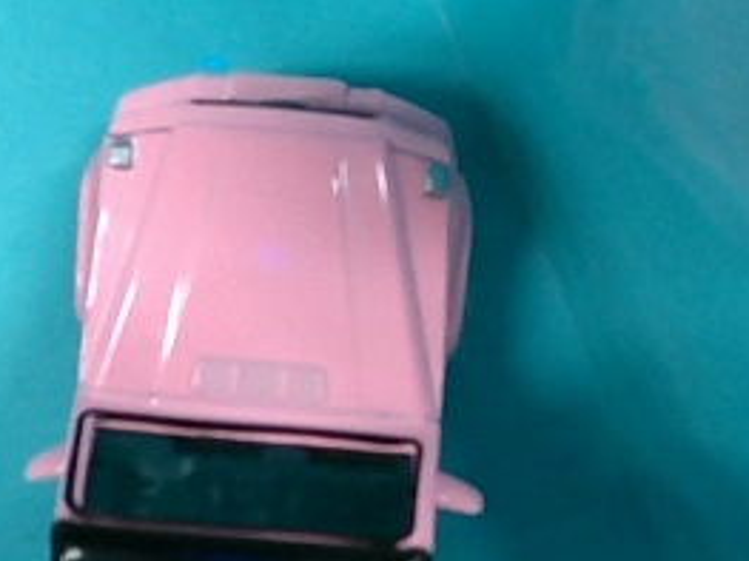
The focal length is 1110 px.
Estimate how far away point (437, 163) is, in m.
0.142
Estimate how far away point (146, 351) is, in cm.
13.6
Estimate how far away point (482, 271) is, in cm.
17.2
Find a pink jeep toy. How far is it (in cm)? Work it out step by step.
Location: (269, 223)
Endpoints: (249, 537), (284, 77)
Size in the image = √((284 − 249)² + (537 − 77)²) = 461 px
Actual size ≈ 6.2 cm
Distance from the camera = focal length × actual size / size in the image = 1110 × 6.2 / 461 = 14.9 cm
